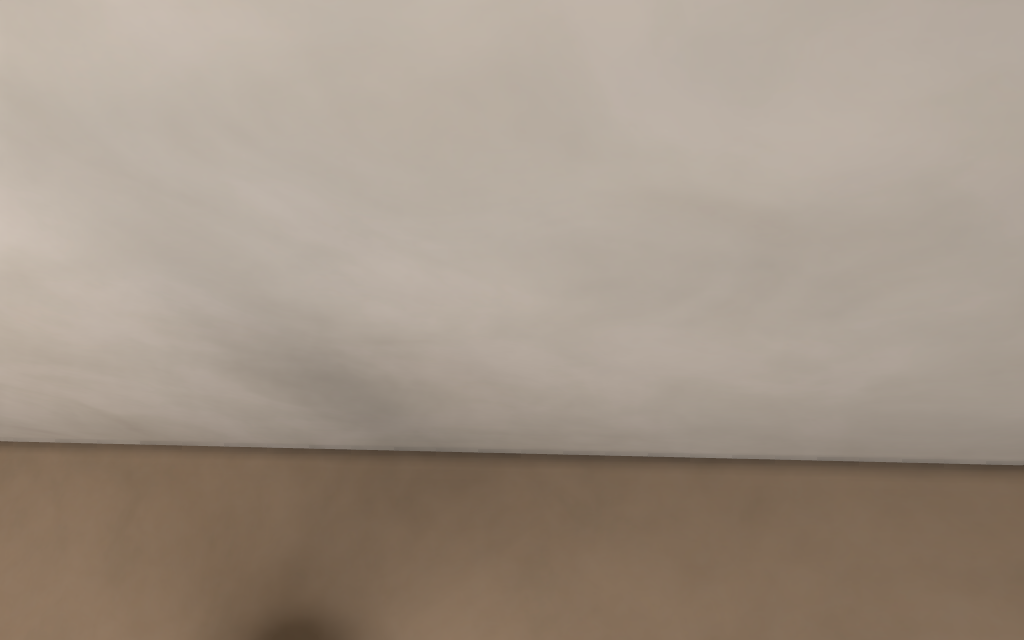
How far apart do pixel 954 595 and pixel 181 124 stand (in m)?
1.655

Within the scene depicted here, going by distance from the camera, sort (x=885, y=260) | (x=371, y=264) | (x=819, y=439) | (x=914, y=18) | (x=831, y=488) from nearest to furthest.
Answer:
(x=914, y=18)
(x=885, y=260)
(x=371, y=264)
(x=819, y=439)
(x=831, y=488)

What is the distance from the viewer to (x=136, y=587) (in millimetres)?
2273

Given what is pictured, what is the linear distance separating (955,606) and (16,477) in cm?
275.4

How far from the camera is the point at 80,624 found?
2.284m

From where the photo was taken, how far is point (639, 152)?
0.837 metres

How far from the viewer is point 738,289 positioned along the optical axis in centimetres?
109.1

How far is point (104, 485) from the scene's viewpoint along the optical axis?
8.127 feet

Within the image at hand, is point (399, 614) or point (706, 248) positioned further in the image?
point (399, 614)

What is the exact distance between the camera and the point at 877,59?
680 mm

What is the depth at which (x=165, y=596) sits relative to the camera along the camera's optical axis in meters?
2.227

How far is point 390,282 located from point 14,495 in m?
2.111

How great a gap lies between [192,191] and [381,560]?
51.40 inches

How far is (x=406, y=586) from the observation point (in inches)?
78.68

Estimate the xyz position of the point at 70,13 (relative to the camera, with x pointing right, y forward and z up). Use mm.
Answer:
(-419, 744, 291)

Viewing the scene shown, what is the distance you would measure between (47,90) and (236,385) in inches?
40.12

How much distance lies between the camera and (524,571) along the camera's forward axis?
191.3 centimetres

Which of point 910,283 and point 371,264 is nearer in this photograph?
point 910,283

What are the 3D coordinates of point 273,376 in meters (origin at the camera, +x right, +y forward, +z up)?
(-0.515, 1.695, -0.122)

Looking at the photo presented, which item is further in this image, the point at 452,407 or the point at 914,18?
the point at 452,407

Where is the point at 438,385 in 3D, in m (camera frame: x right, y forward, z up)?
(-0.152, 1.621, -0.135)

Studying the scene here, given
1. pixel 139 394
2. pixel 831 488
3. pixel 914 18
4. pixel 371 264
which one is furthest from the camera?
pixel 139 394

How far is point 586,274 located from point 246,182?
46.6cm
